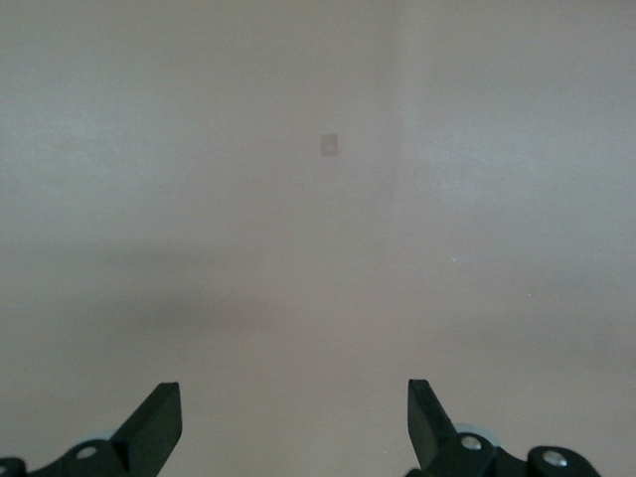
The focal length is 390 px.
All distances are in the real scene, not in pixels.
1. The point at x=141, y=221 to the point at x=525, y=62, how far? Round it.
58 cm.
2. The point at x=156, y=41 to the point at x=618, y=454, how far? Round it.
93 cm.
3. The point at x=169, y=139 to the point at x=541, y=333, how far? Round it.
62 cm.
4. How far back from the lens is the point at x=429, y=400? Round it.
13 cm.
5. From this vantage point, how far off is the point at x=169, y=139? Round it.
53 cm.
6. depth of the point at x=618, y=454
Round it.
61 cm.
7. Work out how far the point at x=156, y=41 is from the camera's viewpoint. Round it.
52 cm.
